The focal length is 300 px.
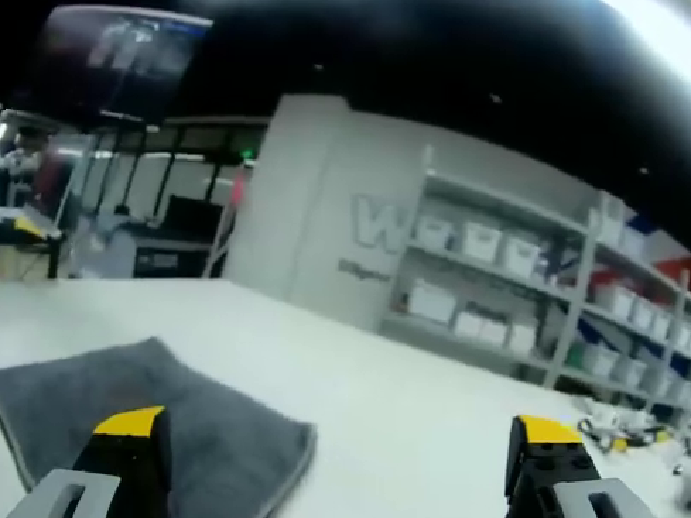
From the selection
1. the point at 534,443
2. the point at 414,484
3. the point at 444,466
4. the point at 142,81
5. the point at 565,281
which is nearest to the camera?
the point at 534,443

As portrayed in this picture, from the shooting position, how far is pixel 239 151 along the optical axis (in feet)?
11.805

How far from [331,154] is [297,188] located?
50.1 centimetres

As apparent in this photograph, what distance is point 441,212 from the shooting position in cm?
266.4

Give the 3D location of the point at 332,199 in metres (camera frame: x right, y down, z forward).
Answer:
(-0.119, -0.580, 2.896)

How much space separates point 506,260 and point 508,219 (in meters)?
0.711

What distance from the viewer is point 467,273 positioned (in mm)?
2621

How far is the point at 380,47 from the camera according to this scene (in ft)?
6.780

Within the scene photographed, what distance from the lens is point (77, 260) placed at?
1883 mm

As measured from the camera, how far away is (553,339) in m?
2.346

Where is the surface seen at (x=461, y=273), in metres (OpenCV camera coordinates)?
(1.069, 0.118, 2.630)

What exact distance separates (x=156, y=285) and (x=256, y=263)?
204.2 centimetres

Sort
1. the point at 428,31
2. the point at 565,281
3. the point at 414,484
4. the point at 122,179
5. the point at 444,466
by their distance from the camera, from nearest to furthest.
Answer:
the point at 414,484
the point at 444,466
the point at 428,31
the point at 565,281
the point at 122,179

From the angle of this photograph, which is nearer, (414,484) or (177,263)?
(414,484)

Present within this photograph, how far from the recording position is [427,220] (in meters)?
2.272

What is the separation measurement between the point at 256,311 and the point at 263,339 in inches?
10.16

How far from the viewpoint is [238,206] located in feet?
9.120

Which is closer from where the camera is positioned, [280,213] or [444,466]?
[444,466]

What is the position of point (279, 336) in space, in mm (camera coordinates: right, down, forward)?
(-174, 204, 760)

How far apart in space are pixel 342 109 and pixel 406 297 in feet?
6.407

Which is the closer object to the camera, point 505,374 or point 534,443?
point 534,443

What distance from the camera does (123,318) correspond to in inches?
19.79

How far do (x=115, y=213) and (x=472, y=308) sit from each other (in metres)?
3.393
